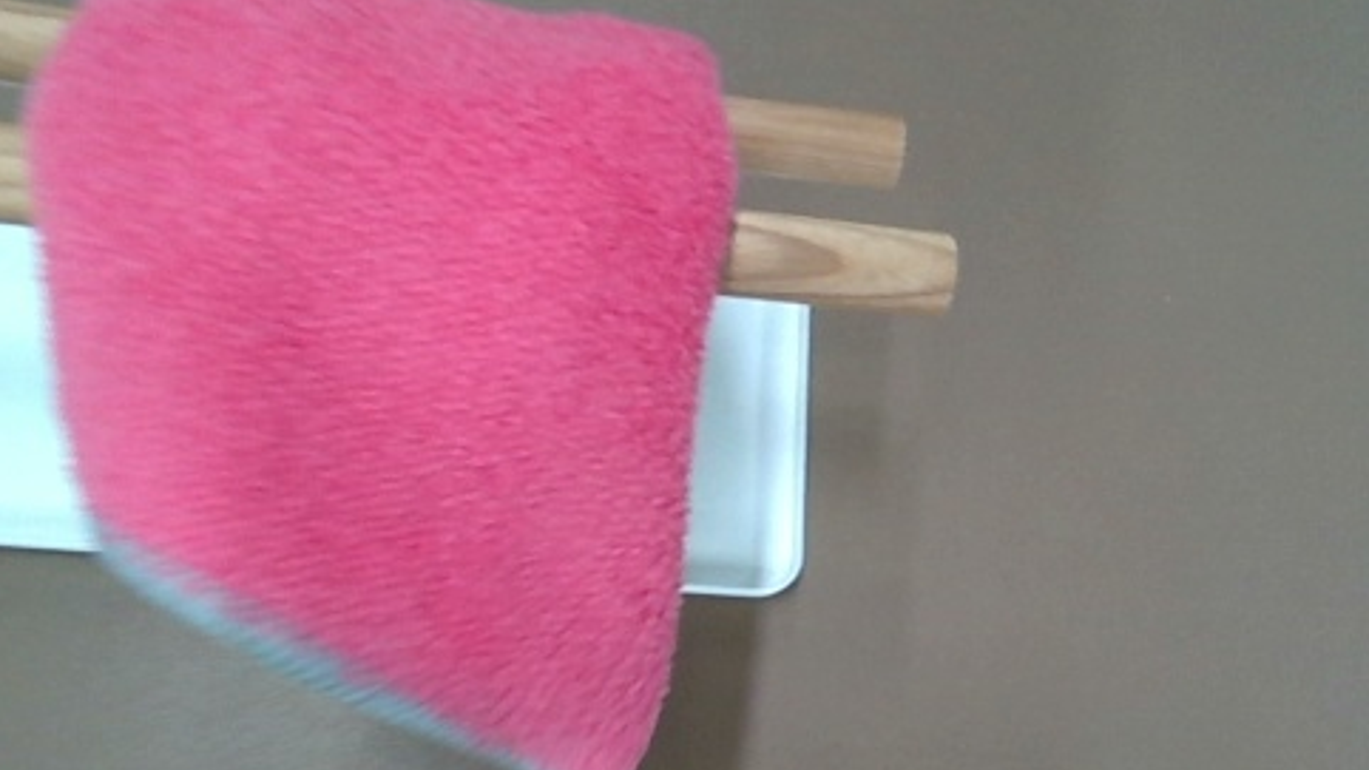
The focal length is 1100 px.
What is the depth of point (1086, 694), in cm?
29.0
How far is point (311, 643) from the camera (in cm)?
14.7
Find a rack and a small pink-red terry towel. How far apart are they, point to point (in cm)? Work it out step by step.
Rack: pixel (847, 265), depth ~ 17.0 cm
Small pink-red terry towel: pixel (384, 339), depth ~ 15.6 cm
Offset across the image ~ 6.8 cm
Depth offset = 17.0 - 15.6 = 1.4 cm
Total distance = sqrt(offset across the image**2 + depth offset**2) = sqrt(6.8**2 + 1.4**2) = 6.9 cm
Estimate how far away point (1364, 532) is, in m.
0.317
